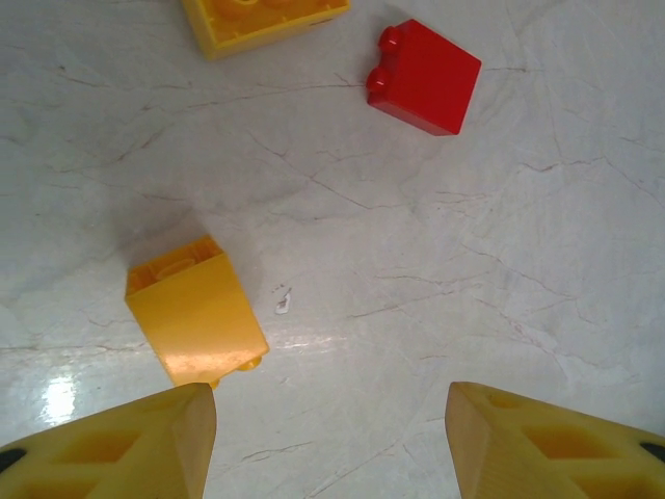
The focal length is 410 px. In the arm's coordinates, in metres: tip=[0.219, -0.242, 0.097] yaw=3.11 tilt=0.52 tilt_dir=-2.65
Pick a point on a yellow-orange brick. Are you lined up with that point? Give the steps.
Yellow-orange brick: at (195, 314)
Going straight down, the gripper lands at: (263, 332)
Offset right in the image ≈ -0.020 m
Offset up in the image ≈ 0.009 m
Image right, in the arm's axes = (cos(yaw), sin(yaw)) = (cos(3.11), sin(3.11)) = (-1.000, 0.032)
Image up, in the arm's axes = (-sin(yaw), cos(yaw)) = (-0.032, -1.000)
Move = offset right × image right + offset up × image up = -0.020 × (-1.000, 0.032) + 0.009 × (-0.032, -1.000) = (0.020, -0.010) m
Goal = tip + move = (0.219, -0.242) + (0.020, -0.010) = (0.239, -0.252) m
Length of the move = √(0.020² + (-0.010)²) = 0.022 m
Lined up (within 0.02 m)? 0.022 ≥ 0.02, so no
